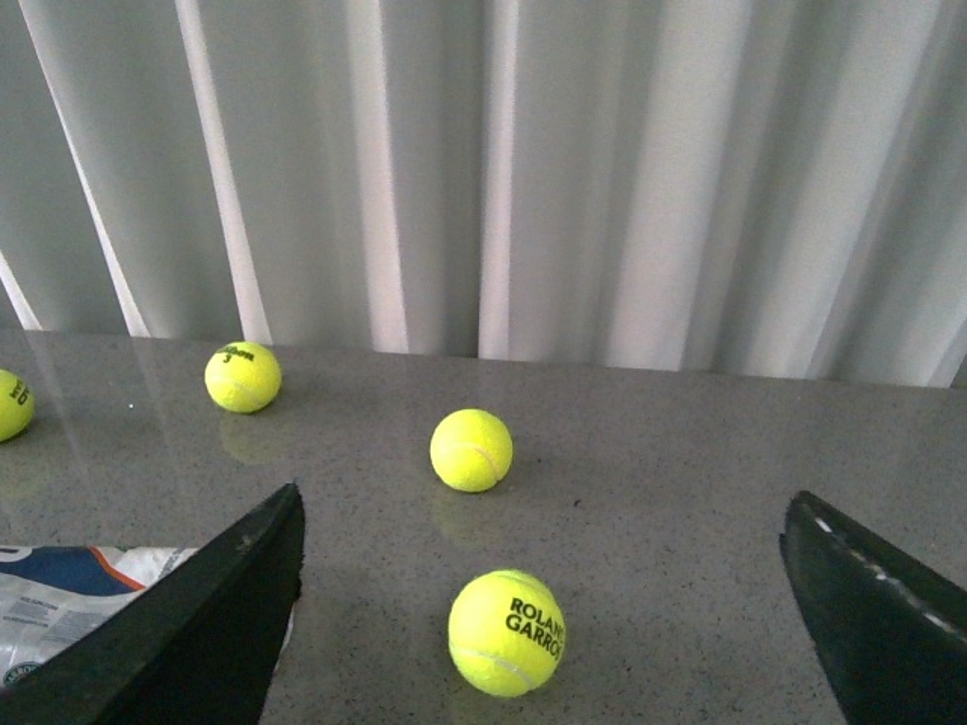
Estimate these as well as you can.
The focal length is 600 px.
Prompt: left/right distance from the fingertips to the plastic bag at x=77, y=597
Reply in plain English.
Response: Just about 24.6 cm left.

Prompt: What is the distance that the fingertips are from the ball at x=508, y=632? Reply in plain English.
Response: My estimate: 25.7 cm.

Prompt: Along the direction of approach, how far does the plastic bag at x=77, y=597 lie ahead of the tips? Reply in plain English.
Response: 15.8 cm along the approach axis.

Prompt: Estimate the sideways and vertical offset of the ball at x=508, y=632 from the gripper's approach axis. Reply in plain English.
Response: Move 0.5 cm right and 21.8 cm down.

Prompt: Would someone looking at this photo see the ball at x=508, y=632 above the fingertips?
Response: No.

